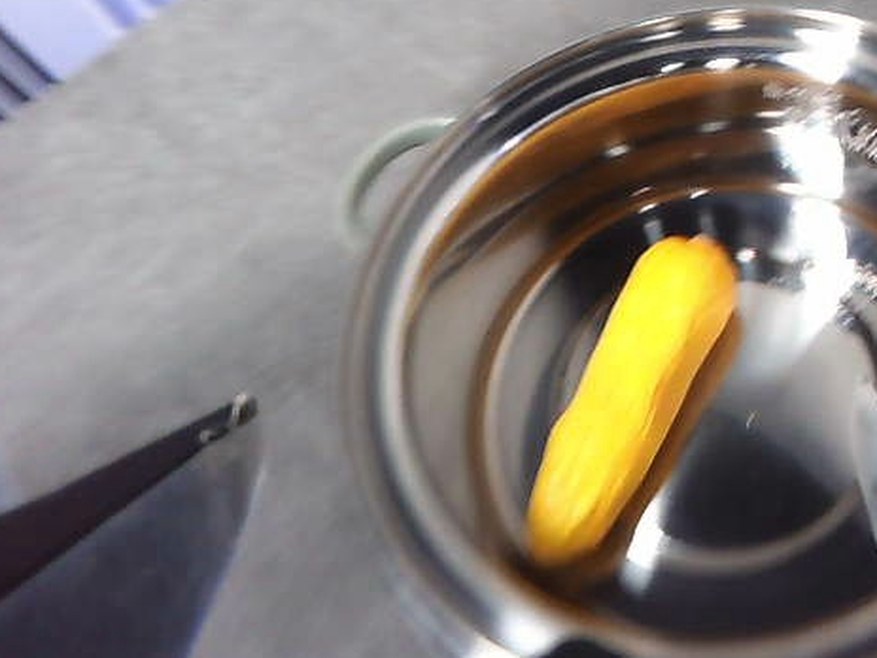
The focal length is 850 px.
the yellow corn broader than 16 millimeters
Yes
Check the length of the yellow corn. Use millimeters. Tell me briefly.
Probably 134 millimeters.
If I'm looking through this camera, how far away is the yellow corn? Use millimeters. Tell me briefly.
Its depth is about 306 millimeters.
